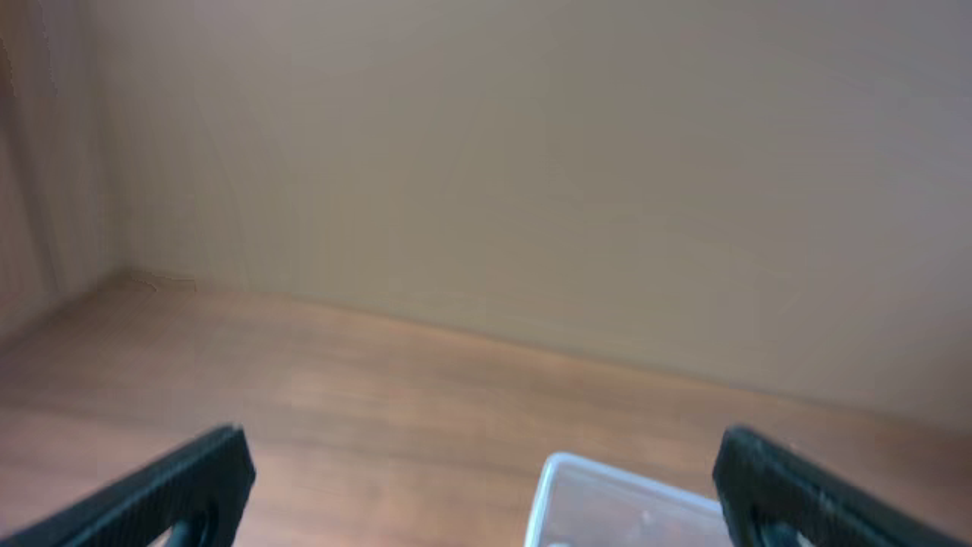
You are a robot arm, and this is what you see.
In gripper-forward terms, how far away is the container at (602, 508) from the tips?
The container is 247 mm ahead.
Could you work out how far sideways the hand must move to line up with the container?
My estimate is 109 mm right.
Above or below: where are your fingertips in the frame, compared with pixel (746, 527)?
In the frame, the fingertips are above pixel (746, 527).
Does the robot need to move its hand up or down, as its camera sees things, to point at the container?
Needs to go down.
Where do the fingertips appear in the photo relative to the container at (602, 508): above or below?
In the photo, the fingertips are above the container at (602, 508).
